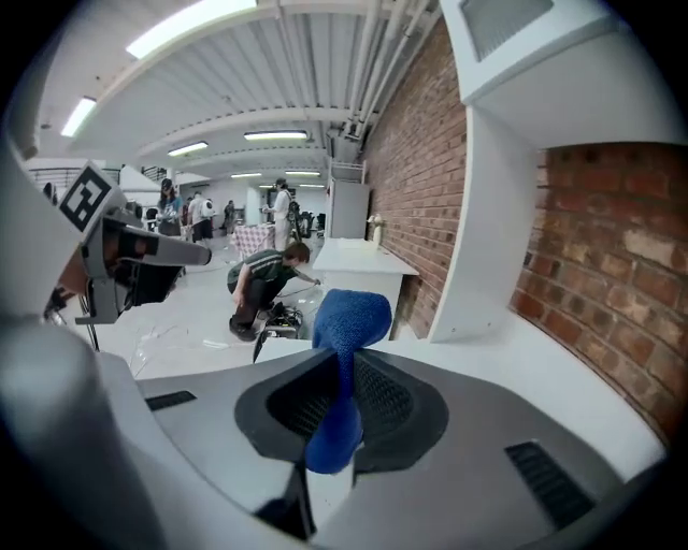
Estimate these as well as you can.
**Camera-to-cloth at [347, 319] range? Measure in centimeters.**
11 cm.

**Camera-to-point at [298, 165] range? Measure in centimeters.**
371 cm.

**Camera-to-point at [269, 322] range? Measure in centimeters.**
126 cm.

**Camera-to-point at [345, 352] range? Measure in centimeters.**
10 cm.

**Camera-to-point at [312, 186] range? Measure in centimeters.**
385 cm.

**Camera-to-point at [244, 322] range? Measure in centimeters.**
120 cm.

